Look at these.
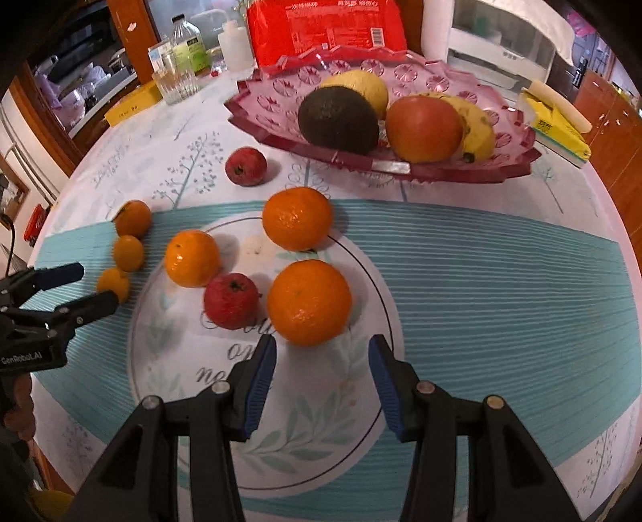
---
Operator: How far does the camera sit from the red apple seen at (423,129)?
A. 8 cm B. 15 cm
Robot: B
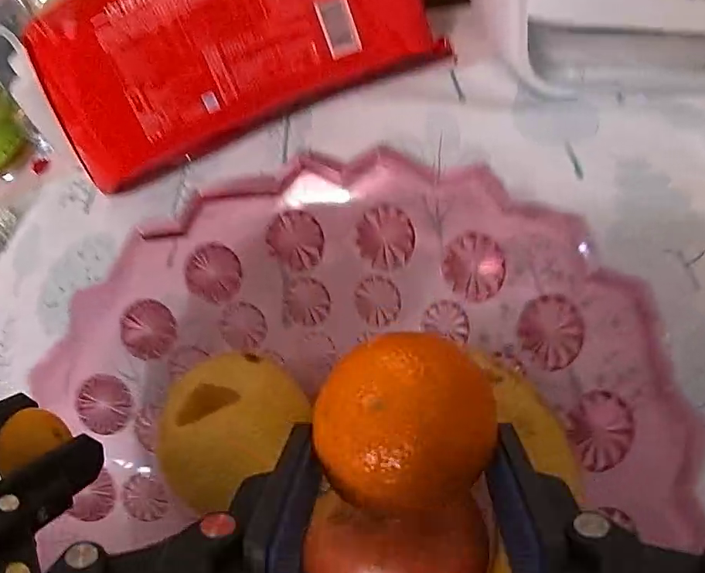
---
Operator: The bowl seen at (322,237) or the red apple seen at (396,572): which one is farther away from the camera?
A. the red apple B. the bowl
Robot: B
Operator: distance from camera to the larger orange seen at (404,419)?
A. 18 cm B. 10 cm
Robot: B
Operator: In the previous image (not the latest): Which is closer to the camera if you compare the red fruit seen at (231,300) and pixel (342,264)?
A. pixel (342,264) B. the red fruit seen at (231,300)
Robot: B
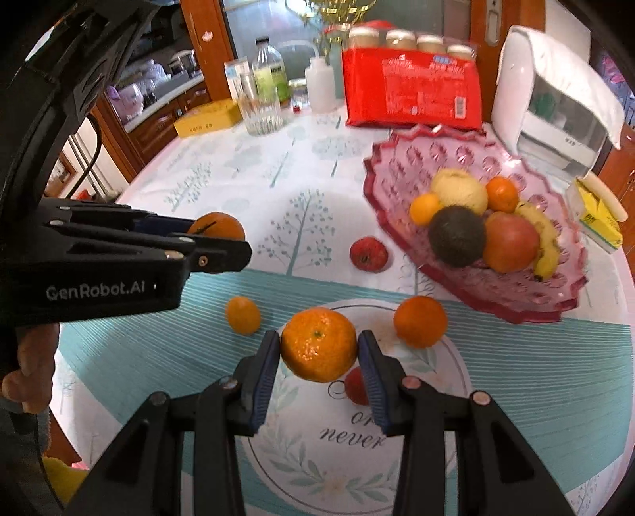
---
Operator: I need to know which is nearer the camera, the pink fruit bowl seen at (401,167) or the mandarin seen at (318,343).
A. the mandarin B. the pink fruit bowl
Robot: A
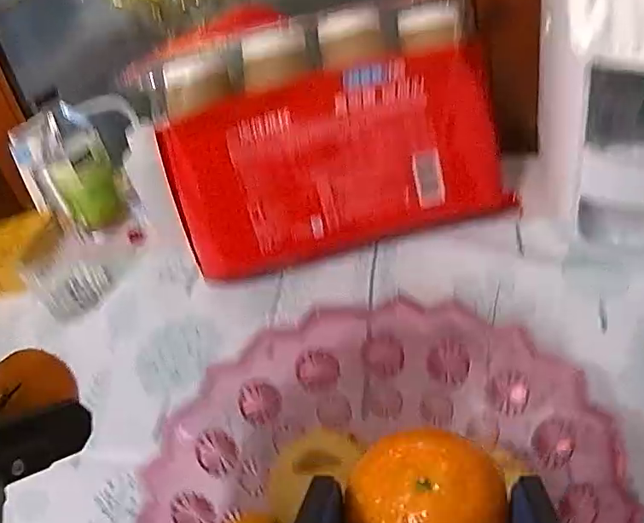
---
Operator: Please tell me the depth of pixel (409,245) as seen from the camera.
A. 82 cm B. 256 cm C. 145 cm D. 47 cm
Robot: D
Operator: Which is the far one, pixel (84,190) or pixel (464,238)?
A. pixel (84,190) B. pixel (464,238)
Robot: A
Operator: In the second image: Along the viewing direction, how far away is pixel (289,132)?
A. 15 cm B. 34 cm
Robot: B
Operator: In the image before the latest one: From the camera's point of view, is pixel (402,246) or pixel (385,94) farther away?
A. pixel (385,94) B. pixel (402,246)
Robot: A
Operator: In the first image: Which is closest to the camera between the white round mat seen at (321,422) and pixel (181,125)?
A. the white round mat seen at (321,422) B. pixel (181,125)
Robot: A
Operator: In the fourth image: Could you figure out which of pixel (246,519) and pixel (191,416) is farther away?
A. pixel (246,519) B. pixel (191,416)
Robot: B
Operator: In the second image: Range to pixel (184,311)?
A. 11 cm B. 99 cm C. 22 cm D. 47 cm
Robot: C
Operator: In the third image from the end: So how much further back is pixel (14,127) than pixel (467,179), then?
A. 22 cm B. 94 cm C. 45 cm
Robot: A
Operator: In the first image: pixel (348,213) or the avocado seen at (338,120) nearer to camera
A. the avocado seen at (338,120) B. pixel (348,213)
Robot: A
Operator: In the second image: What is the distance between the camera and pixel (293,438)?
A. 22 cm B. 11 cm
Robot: B
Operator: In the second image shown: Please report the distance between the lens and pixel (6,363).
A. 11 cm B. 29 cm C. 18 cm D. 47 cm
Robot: B
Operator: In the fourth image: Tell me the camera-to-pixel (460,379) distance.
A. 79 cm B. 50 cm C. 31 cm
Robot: C
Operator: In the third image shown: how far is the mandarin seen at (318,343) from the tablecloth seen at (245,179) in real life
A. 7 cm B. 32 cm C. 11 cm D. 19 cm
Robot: B
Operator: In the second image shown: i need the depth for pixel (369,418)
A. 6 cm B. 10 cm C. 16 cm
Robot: B
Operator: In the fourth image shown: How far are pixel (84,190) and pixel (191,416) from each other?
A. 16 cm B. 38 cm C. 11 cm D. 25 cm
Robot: B
